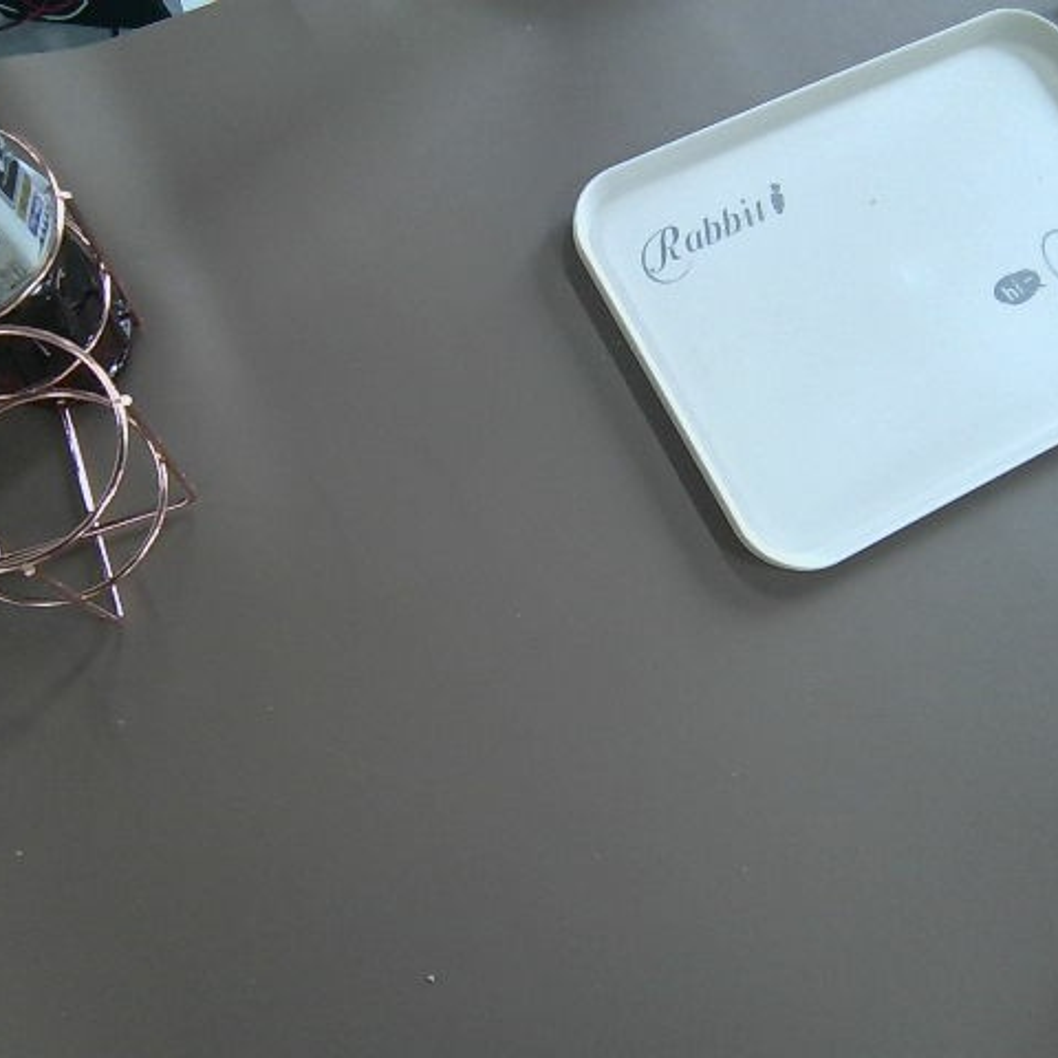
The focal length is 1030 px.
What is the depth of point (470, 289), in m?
0.500
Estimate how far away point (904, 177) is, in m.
0.539
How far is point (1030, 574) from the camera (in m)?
0.493
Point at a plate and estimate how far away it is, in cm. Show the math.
Location: (882, 285)
Opposite edges: (809, 89), (1011, 466)
Size in the image = sqrt((1011 - 809)**2 + (466 - 89)**2) = 428 px
Real size ~ 22.2 cm
Depth = focal length * real size / size in the image = 1030 * 22.2 / 428 = 53.4 cm
